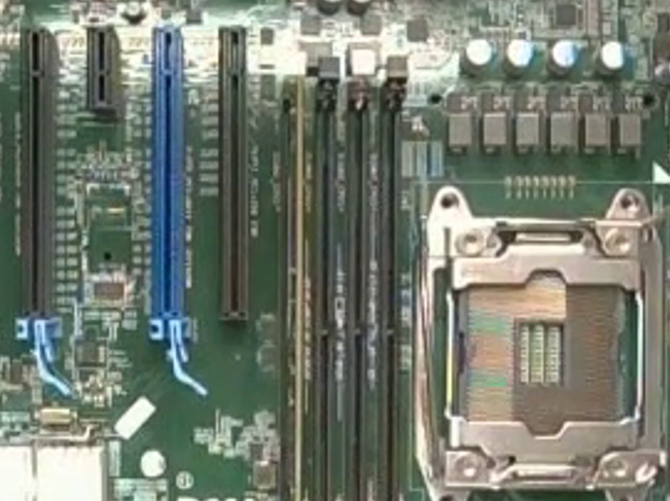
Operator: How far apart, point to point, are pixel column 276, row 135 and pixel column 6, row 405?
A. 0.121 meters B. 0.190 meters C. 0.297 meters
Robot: A
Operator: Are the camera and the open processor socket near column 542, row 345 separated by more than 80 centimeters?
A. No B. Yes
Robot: A
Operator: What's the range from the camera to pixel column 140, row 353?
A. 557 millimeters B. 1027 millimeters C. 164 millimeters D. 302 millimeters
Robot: D
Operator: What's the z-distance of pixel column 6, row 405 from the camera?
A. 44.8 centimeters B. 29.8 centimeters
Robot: B
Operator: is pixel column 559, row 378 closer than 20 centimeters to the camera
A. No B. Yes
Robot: A
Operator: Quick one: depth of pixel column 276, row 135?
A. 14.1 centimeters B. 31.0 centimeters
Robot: B
